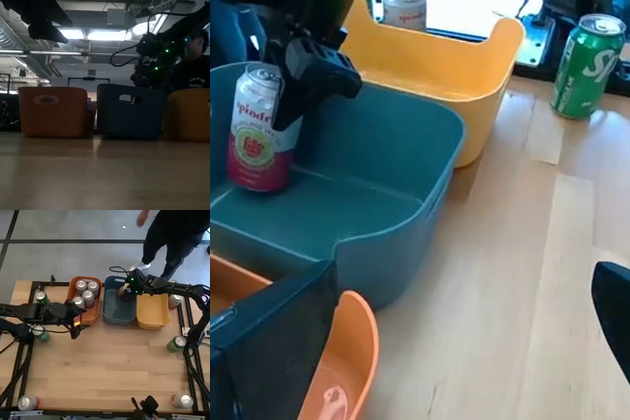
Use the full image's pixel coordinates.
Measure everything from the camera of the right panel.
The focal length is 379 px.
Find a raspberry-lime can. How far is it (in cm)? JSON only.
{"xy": [259, 126], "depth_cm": 35.7}
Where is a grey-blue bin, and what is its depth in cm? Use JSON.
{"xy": [392, 210], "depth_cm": 42.1}
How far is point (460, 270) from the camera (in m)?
0.376
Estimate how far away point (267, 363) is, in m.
0.071
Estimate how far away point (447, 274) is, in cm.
37.3
